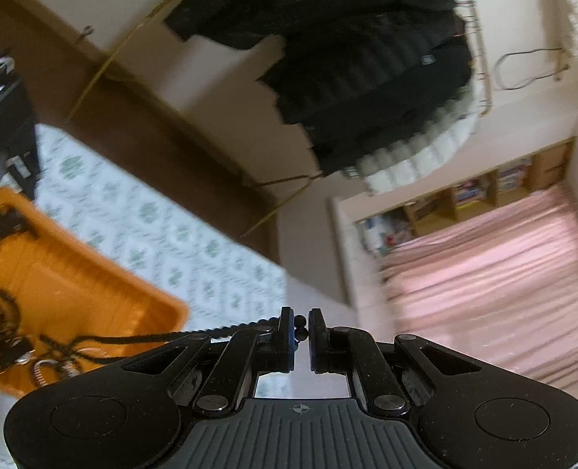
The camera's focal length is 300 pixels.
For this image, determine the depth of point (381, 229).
Around 198.2cm
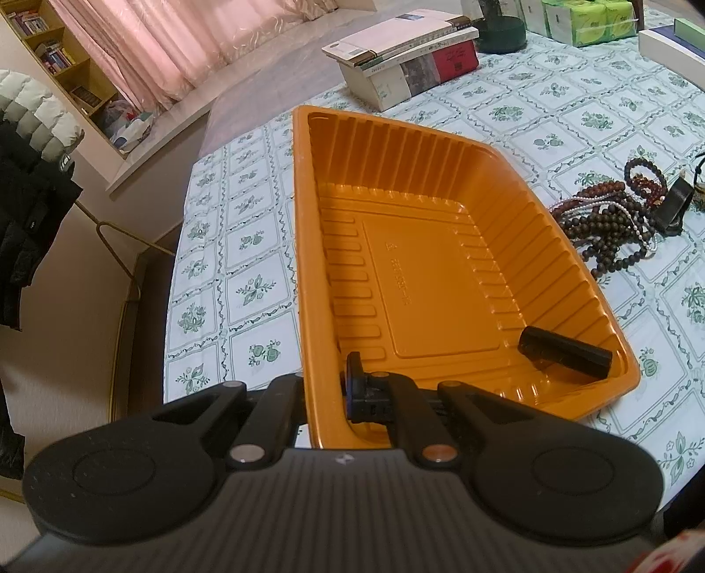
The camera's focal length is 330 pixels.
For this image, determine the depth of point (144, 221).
Around 142.7cm
